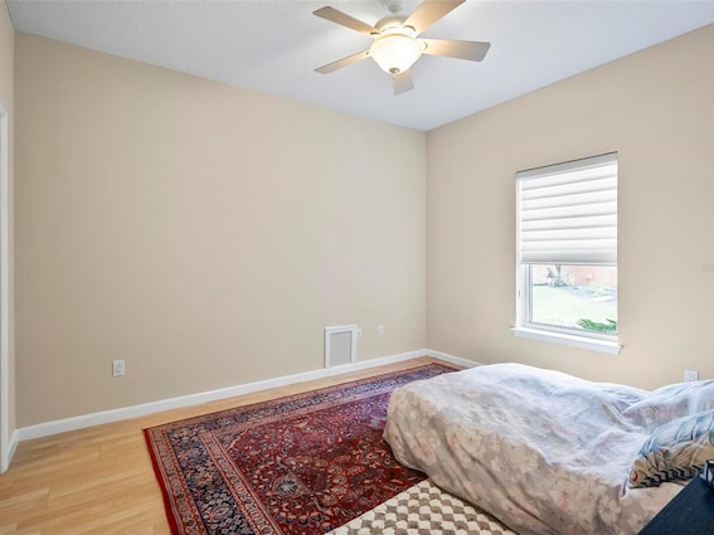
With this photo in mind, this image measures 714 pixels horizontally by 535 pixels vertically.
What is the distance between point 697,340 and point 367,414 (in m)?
2.40

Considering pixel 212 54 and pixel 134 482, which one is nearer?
pixel 134 482

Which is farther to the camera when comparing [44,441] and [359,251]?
[359,251]

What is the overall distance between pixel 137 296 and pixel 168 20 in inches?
77.1

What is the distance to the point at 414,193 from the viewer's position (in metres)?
4.67

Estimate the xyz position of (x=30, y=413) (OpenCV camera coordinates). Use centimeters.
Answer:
(-225, 101, 255)

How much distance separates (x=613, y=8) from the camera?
244 cm

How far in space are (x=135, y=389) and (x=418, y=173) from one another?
146 inches

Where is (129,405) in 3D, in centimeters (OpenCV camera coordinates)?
(-177, 107, 289)

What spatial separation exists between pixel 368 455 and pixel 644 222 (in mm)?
2691

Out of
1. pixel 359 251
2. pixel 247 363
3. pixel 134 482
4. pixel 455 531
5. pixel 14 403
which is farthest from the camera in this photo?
pixel 359 251

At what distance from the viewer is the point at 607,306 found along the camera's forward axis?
10.9 feet

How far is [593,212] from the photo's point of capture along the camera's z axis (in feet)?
10.9

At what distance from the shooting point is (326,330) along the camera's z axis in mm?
3936

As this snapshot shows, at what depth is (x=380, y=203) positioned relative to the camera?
14.3 feet

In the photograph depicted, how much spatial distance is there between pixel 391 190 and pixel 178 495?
138 inches

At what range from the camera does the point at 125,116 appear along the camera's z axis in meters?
2.86

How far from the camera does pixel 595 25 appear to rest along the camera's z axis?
8.60 ft

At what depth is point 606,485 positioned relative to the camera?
147 cm

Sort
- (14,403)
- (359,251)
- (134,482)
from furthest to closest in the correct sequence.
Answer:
(359,251)
(14,403)
(134,482)

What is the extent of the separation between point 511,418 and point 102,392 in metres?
2.84

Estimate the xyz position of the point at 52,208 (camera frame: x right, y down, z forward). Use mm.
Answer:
(-2143, -416, 2599)

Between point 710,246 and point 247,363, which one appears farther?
point 247,363
